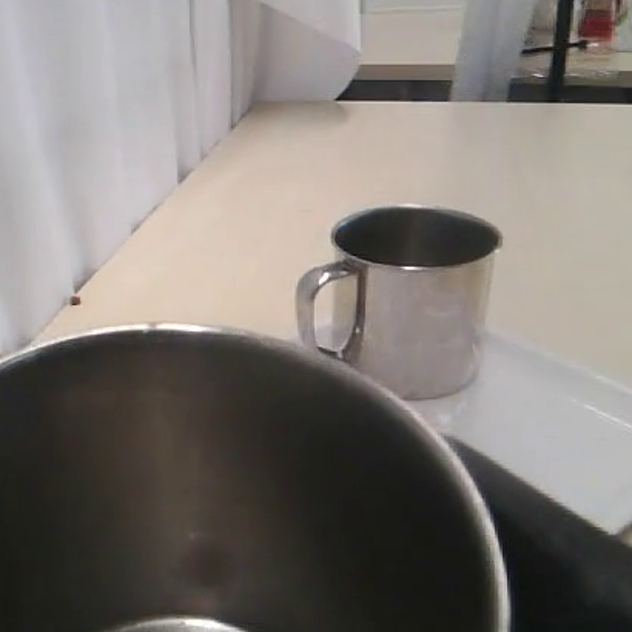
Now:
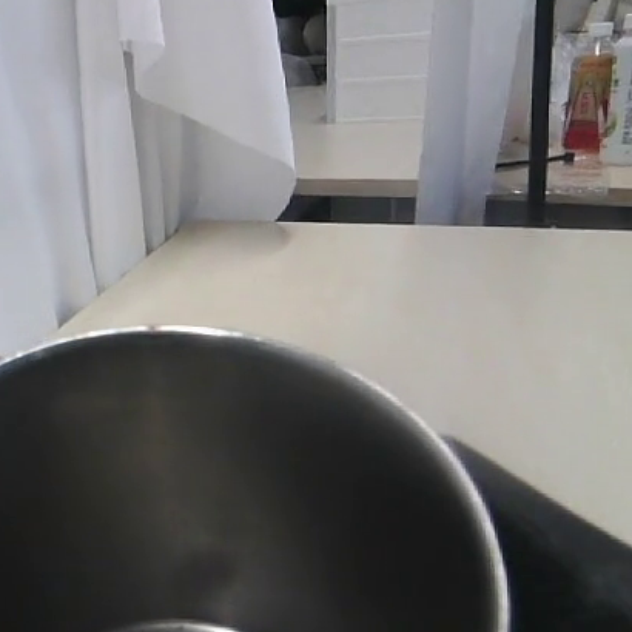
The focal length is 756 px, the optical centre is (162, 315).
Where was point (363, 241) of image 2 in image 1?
[414, 116]
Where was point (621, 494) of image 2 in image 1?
[629, 274]
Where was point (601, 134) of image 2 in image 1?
[613, 23]
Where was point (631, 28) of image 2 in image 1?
out of view
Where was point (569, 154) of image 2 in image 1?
[583, 42]
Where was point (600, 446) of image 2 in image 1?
[614, 248]
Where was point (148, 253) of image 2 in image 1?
[229, 133]
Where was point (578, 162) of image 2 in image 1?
[591, 48]
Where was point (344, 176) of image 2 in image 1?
[385, 61]
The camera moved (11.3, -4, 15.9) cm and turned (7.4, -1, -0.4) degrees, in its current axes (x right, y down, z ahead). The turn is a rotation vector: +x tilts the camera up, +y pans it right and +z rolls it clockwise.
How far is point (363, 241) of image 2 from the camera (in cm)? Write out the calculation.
Same point in image 1: (414, 116)
Lens distortion: small
Without the rotation = (414, 116) rotated by (-7.4, 1, 0.4) degrees = (423, 218)
Disparity in x = 423 - 363 = 60 px
Pixels from centre = 423 - 162 = 261 px
Depth = (focal length × move right - pixels from centre × move ahead) / disparity = (756 × 11.3 - 261 × 15.9) / 60 = (8542.8 - 4149.9) / 60 = 4392.9 / 60 = 73.2 cm
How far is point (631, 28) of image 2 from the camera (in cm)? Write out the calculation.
Same point in image 1: out of view, so can't triangulate
Estimated depth ≈ 102.4 cm
